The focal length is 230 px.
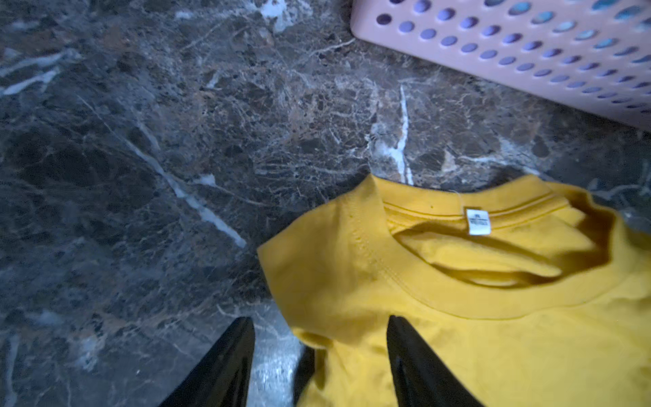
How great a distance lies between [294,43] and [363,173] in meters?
0.090

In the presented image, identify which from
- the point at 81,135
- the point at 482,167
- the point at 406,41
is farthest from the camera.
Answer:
the point at 482,167

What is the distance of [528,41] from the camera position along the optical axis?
0.423 ft

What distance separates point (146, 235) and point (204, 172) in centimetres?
4.4

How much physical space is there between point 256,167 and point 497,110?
0.184 m

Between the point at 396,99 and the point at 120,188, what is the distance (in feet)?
0.575

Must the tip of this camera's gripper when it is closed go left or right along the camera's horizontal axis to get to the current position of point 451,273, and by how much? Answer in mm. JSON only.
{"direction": "right", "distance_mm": 84}

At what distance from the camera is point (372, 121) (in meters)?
0.154

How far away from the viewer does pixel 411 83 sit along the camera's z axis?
0.161 metres

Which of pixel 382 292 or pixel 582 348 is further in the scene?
pixel 582 348

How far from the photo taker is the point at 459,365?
0.480 feet

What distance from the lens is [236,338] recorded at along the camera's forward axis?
78mm

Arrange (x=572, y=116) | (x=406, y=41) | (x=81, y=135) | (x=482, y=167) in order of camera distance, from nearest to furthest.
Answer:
(x=81, y=135)
(x=406, y=41)
(x=482, y=167)
(x=572, y=116)

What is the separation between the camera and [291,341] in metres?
0.135

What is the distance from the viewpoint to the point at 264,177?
13.8cm

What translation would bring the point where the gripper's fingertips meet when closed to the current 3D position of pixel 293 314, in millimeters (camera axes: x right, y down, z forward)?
(-14, 8, 27)

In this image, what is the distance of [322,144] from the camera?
0.479ft

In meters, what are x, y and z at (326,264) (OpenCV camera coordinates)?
(0.004, 0.035, 0.128)

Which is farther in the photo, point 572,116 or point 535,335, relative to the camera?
point 572,116

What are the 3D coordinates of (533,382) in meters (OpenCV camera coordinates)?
(0.147, 0.119, 0.156)

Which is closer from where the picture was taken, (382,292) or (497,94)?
(382,292)

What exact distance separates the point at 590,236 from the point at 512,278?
70 millimetres

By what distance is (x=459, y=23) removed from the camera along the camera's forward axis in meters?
0.125

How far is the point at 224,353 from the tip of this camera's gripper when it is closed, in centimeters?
3.9

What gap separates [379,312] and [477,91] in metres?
0.166

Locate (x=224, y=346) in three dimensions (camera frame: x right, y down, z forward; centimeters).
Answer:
(-3.1, 4.5, 7.5)

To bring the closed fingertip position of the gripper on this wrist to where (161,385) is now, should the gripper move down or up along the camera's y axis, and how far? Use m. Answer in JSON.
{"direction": "down", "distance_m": 0.043}
